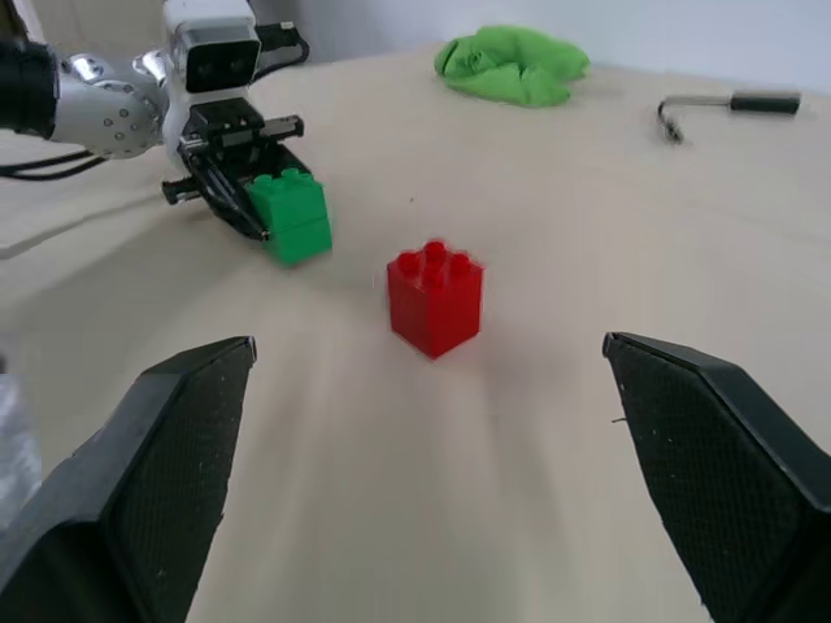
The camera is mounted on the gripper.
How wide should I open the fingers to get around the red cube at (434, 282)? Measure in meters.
Something like 0.041 meters.

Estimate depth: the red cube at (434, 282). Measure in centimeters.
20.9 centimeters.

